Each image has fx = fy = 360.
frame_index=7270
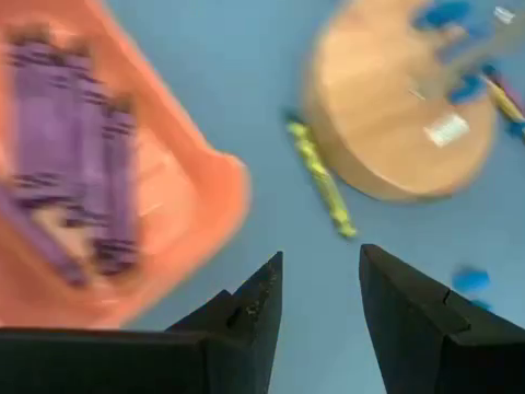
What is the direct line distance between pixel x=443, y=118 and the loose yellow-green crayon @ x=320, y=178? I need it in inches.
My estimate is 3.7 in.

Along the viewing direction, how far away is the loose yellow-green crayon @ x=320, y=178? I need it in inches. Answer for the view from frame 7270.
The loose yellow-green crayon @ x=320, y=178 sits about 8.9 in away.

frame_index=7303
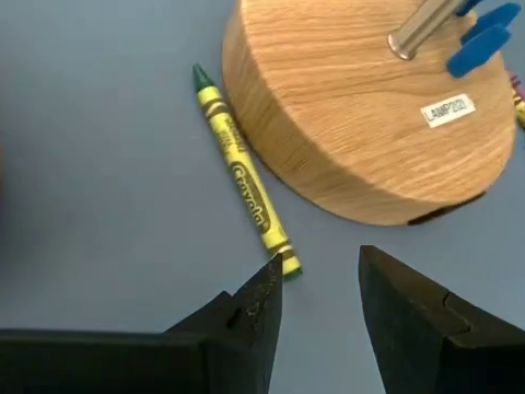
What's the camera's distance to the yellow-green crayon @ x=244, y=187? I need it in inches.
5.2 in, roughly.

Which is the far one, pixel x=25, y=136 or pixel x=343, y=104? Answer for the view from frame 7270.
pixel x=343, y=104

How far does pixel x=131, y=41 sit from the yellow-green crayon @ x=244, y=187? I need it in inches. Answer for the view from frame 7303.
Straight line: 2.9 in.

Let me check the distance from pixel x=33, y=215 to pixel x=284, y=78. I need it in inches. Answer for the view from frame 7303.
approx 3.5 in

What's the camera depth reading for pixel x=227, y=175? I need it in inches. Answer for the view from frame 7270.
It's roughly 6.2 in from the lens.

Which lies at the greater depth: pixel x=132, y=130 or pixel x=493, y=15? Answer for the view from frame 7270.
I think pixel x=493, y=15.

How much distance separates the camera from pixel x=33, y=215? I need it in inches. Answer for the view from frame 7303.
It's about 4.3 in away.

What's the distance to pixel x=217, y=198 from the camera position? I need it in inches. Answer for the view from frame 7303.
Approximately 5.2 in.

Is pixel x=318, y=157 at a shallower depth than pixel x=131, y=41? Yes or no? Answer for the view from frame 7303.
Yes

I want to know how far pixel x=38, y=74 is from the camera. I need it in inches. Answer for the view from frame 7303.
About 4.9 in.

